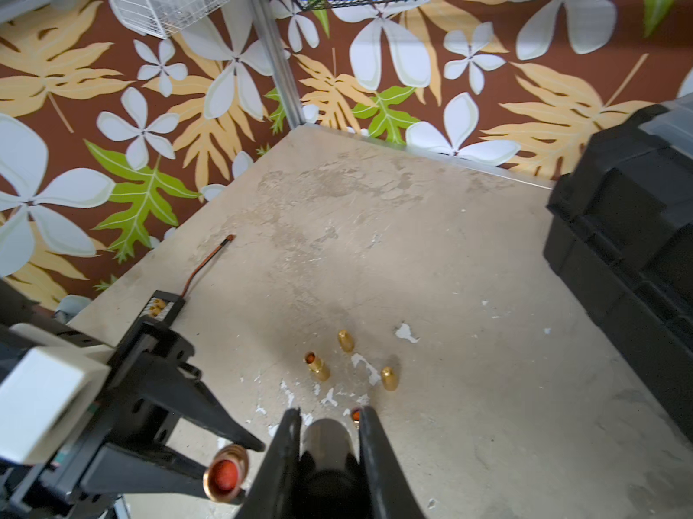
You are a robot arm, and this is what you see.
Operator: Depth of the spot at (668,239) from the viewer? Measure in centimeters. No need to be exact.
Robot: Maybe 24 cm.
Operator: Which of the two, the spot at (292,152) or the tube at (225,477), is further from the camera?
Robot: The spot at (292,152) is deeper.
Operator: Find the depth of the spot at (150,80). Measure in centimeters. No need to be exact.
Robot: About 56 cm from the camera.
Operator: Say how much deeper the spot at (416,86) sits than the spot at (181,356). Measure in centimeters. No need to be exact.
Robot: Around 37 cm deeper.
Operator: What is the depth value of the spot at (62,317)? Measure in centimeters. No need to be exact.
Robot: Somewhere near 57 cm.
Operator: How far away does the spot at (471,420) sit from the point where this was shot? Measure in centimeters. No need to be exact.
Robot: The camera is 33 cm from the spot at (471,420).
